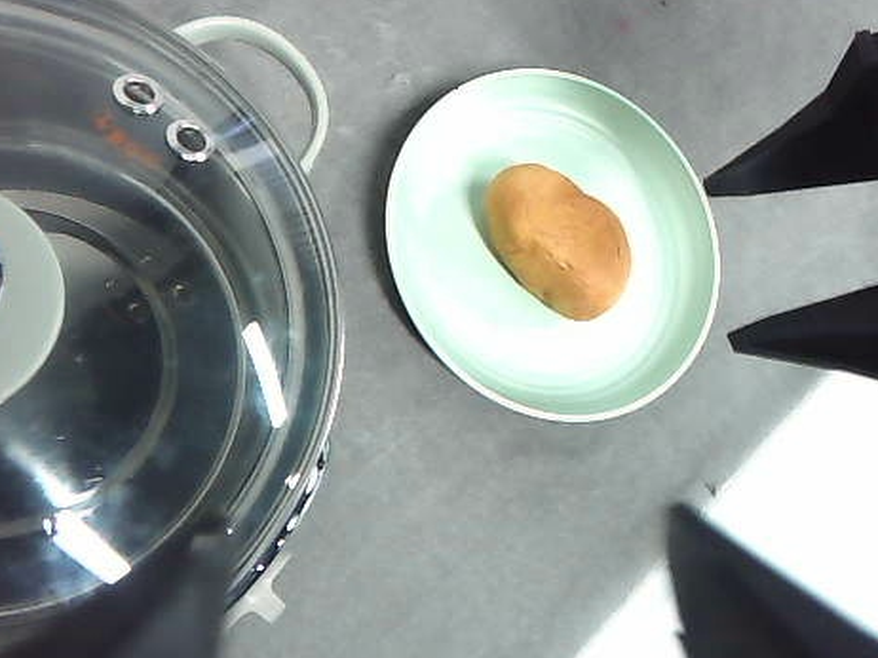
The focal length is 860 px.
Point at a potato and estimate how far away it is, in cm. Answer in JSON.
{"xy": [557, 238], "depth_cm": 46.4}
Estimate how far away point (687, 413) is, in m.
0.512
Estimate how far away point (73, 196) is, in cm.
37.3
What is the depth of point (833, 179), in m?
0.322
